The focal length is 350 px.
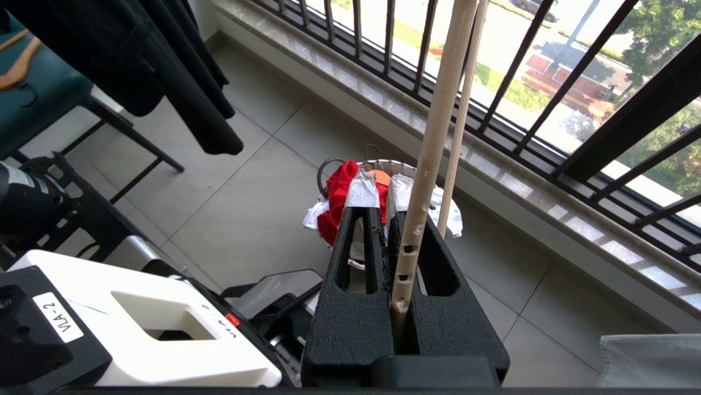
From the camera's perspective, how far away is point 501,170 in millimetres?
1136

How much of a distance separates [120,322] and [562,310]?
1.340 metres

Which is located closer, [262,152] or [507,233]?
[507,233]

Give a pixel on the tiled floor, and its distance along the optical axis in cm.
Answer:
[230,180], 149.8 cm

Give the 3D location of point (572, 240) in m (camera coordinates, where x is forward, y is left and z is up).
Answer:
(1.107, -0.689, -0.139)

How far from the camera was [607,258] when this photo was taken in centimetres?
102.9

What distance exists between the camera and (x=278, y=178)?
149.0 cm

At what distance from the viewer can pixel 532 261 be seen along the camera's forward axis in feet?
4.192

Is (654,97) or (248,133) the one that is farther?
(248,133)

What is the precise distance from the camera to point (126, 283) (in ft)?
1.042

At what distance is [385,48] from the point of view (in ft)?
3.734

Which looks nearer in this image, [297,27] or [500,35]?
[500,35]

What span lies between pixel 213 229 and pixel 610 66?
1352 millimetres

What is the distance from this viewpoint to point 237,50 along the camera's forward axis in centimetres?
176.7

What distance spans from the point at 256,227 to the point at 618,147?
46.94 inches

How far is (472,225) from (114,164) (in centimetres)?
153.6

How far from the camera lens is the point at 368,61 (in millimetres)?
1262

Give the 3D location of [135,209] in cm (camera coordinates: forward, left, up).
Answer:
(147.9, 89.7, -5.5)
